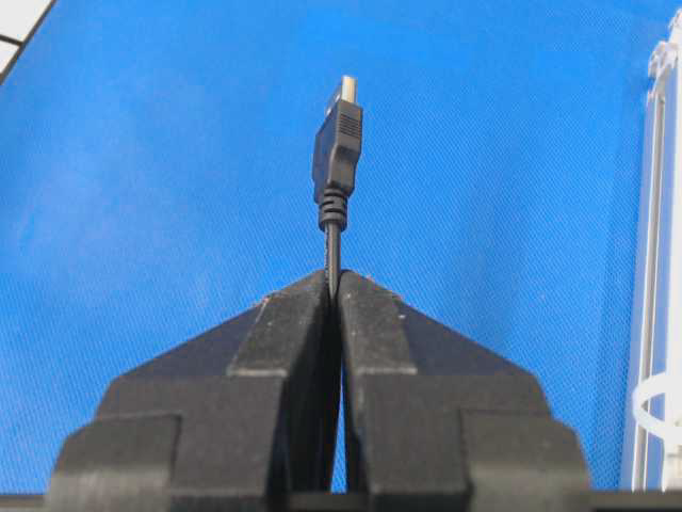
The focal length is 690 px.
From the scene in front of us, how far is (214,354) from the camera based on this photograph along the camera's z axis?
0.326ft

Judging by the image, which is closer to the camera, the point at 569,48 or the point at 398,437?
the point at 398,437

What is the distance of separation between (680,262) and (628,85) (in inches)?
3.94

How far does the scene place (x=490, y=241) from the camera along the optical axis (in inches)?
9.64

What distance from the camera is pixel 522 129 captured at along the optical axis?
10.57 inches

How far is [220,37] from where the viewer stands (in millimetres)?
289

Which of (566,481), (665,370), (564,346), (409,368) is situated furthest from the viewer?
(564,346)

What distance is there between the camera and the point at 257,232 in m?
0.25

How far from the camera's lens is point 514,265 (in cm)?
24.1

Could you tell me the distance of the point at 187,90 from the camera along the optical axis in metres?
0.28

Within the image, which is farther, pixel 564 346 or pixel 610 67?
pixel 610 67

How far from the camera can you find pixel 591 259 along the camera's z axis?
0.24m

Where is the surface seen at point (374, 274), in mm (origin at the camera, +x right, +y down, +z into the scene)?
(13, 3, 238)

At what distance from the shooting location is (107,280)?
0.776 feet

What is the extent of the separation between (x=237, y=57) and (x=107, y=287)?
111 millimetres

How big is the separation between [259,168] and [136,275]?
0.06 m

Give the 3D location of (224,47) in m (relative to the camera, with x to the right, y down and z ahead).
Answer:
(-0.046, -0.090, 0.287)

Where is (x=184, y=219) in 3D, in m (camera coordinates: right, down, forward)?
(-0.054, -0.017, 0.248)

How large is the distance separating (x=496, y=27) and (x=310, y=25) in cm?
7.9

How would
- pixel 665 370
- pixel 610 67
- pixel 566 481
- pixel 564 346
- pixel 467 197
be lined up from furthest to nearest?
pixel 610 67 → pixel 467 197 → pixel 564 346 → pixel 665 370 → pixel 566 481

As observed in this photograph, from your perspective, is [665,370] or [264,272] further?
[264,272]

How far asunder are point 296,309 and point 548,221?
16.0 cm

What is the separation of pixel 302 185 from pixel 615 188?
0.380 feet
